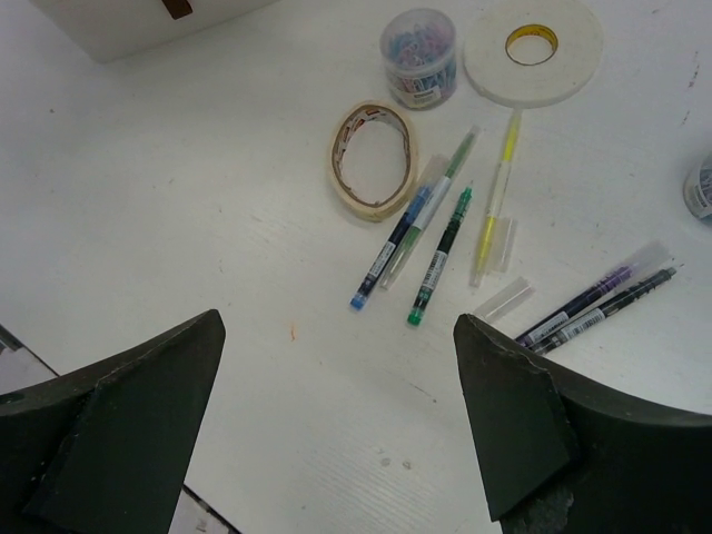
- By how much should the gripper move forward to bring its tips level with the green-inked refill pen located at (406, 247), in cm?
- 15.1 cm.
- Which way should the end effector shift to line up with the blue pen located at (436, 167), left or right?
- Right.
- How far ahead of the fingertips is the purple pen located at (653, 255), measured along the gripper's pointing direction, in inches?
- 4.8 in.
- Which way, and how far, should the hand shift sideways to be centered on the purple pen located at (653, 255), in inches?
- 8.5 in right.
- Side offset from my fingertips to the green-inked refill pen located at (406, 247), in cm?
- 4.5 cm right.
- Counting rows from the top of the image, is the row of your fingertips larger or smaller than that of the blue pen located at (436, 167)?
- Larger.
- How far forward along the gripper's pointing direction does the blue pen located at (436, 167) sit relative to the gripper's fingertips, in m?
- 0.210 m.
